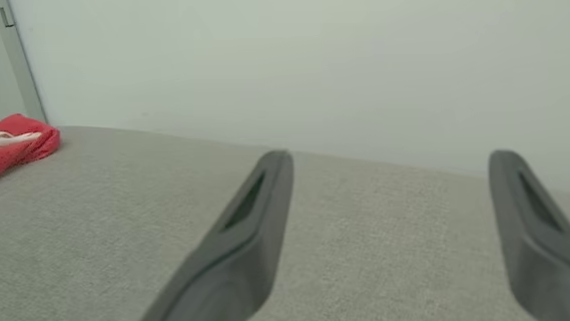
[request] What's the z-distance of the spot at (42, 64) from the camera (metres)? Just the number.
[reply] 1.034
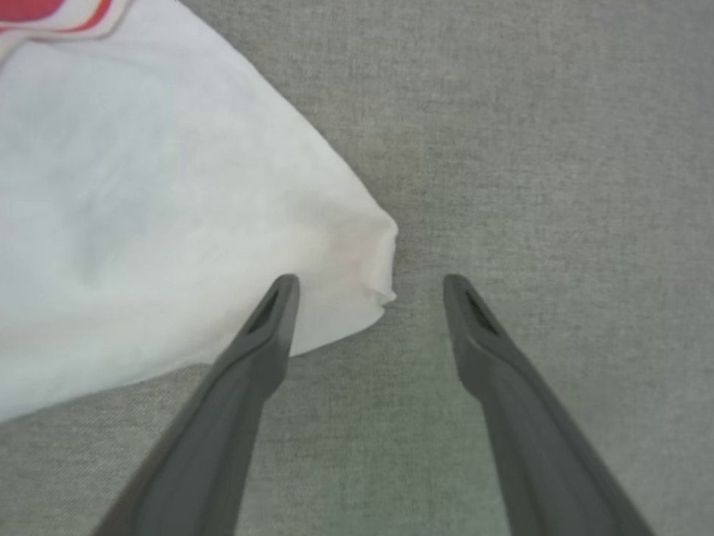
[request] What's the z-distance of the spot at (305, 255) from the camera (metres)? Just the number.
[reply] 0.113
